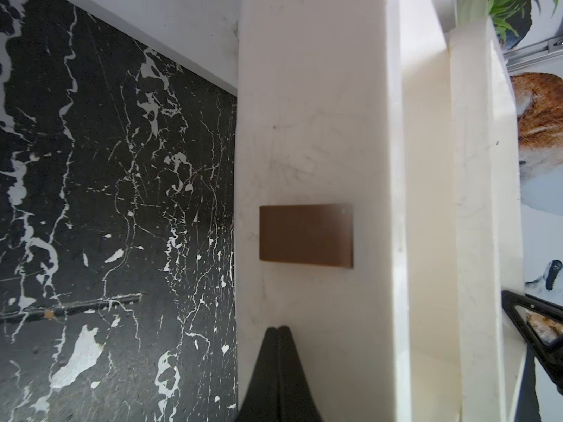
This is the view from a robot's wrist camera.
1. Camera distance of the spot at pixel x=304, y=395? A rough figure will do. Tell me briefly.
0.06 m.
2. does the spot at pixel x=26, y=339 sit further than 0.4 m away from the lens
Nope.
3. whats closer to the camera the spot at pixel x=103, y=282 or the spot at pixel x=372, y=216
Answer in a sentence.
Pretty sure it's the spot at pixel x=372, y=216.
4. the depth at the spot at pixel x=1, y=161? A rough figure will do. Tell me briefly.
Maybe 0.15 m.
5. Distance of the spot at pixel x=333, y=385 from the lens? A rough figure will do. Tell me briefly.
0.08 m or so.
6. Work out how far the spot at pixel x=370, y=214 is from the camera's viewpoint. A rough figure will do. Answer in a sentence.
The spot at pixel x=370, y=214 sits about 0.07 m away.
